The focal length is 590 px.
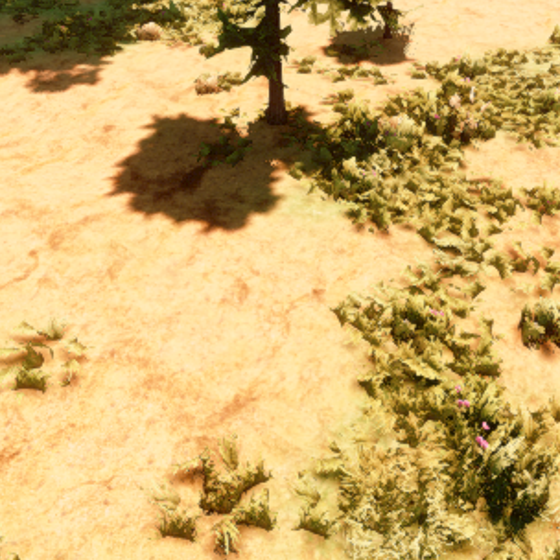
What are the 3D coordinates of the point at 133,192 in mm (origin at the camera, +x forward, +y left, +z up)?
(7735, 1814, 1163)

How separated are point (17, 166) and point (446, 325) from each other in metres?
6.12

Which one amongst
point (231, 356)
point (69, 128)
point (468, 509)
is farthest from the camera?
point (69, 128)

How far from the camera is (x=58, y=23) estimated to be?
1278 cm

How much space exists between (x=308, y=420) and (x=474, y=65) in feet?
24.5

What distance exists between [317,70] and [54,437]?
25.8ft

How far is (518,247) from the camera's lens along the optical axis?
6606mm

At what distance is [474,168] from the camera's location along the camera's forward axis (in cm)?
798

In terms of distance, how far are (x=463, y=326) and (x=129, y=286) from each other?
134 inches

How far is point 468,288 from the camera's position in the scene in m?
6.17

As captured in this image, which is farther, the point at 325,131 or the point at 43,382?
the point at 325,131

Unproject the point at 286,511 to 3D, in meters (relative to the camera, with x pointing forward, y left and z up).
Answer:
(4.72, -0.09, -1.64)

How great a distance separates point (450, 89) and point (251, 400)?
6.47m

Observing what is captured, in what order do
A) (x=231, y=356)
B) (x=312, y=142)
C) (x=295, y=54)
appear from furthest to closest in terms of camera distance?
(x=295, y=54)
(x=312, y=142)
(x=231, y=356)

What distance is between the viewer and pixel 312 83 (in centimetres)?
1029

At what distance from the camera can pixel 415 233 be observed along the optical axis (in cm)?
700

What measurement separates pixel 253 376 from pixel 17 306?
2.34m

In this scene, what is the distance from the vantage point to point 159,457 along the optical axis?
5.04 meters

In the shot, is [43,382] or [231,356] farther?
[231,356]

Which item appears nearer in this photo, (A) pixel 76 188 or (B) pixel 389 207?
(B) pixel 389 207

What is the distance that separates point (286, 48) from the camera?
7.38 m

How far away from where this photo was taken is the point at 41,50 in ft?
38.5

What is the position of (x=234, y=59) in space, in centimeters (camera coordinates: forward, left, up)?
(1128, 88, 436)
